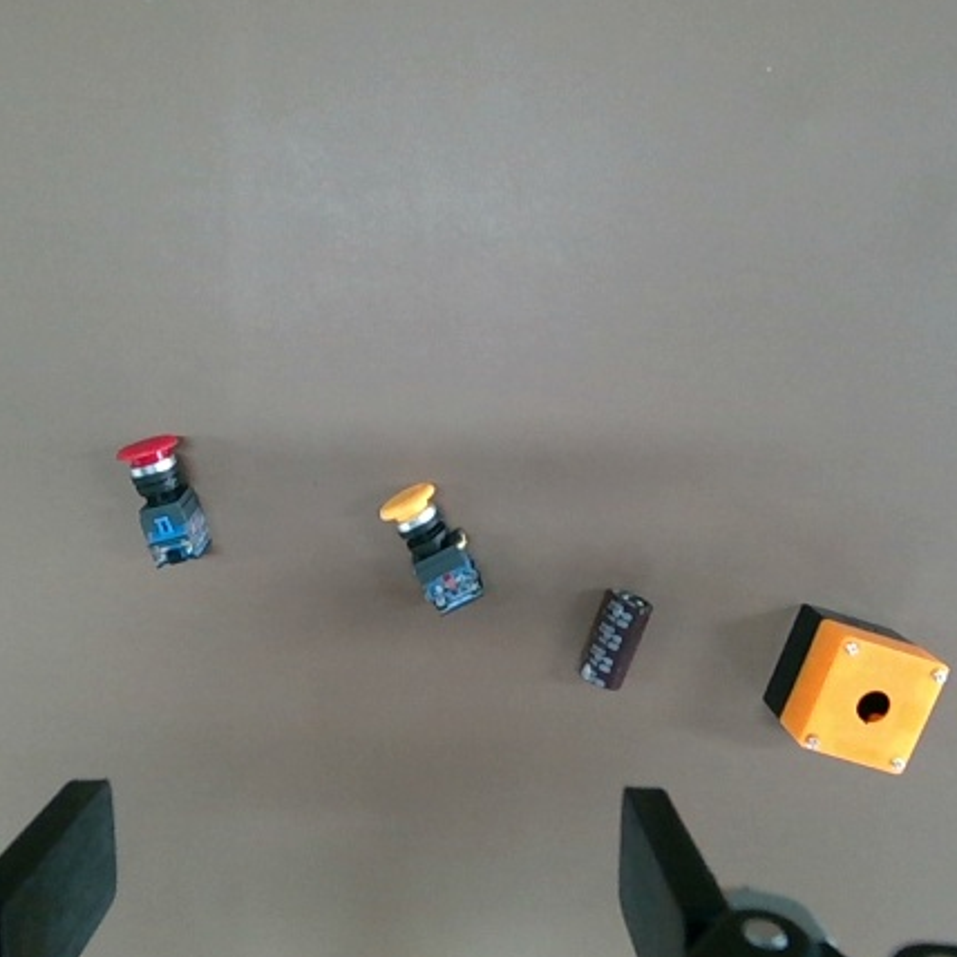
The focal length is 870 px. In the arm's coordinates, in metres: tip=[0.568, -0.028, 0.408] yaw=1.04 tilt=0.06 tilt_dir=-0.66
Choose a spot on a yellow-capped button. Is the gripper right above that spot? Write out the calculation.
Yellow-capped button: pixel (405, 506)
Going straight down, the gripper lands at: (414, 476)
Error right in the image ≈ -0.004 m
Error up in the image ≈ -0.014 m
Image right, in the arm's axes = (cos(yaw), sin(yaw)) = (cos(1.04), sin(1.04)) = (0.506, 0.862)
Image up, in the arm's axes = (-sin(yaw), cos(yaw)) = (-0.862, 0.506)
Move = error right × image right + error up × image up = -0.004 × (0.506, 0.862) + (-0.014) × (-0.862, 0.506) = (0.010, -0.011) m
New position = tip + move = (0.568, -0.028) + (0.010, -0.011) = (0.578, -0.039) m
Distance to move = √(0.010² + (-0.011)²) = 0.015 m
Lined up (within 0.02 m)? 0.015 < 0.02, so yes
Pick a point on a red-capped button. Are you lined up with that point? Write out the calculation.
Red-capped button: pixel (150, 450)
Going straight down, the gripper lands at: (414, 476)
Error right in the image ≈ -0.161 m
Error up in the image ≈ 0.024 m
Image right, in the arm's axes = (cos(yaw), sin(yaw)) = (cos(1.04), sin(1.04)) = (0.506, 0.862)
Image up, in the arm's axes = (-sin(yaw), cos(yaw)) = (-0.862, 0.506)
Move = error right × image right + error up × image up = -0.161 × (0.506, 0.862) + 0.024 × (-0.862, 0.506) = (-0.102, -0.127) m
New position = tip + move = (0.568, -0.028) + (-0.102, -0.127) = (0.466, -0.155) m
Distance to move = √((-0.102)² + (-0.127)²) = 0.163 m
Lined up (within 0.02 m)? 0.163 ≥ 0.02, so no
